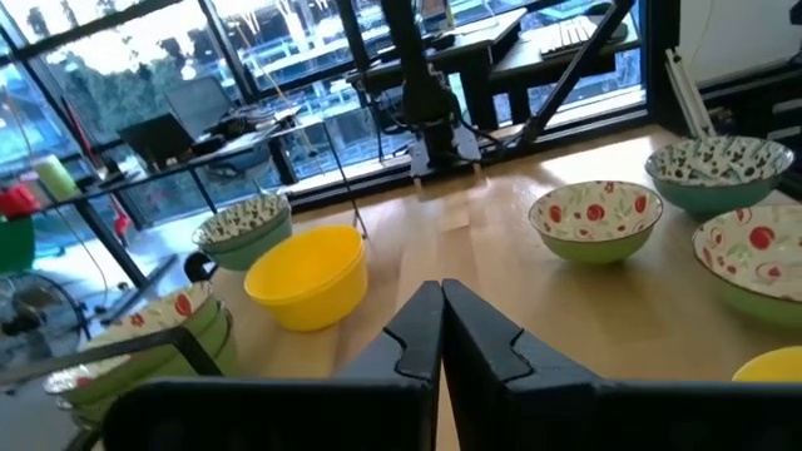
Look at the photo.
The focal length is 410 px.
depth from camera for the green-patterned bowl seen at (747, 242)
[centimeters] Number only.
33.0
depth from camera for the yellow mini bowl seen at (313, 300)
[centimeters] Number only.
34.6
Check whether the yellow mini bowl seen at (313, 300) measures more than 4 cm from side to side.
Yep
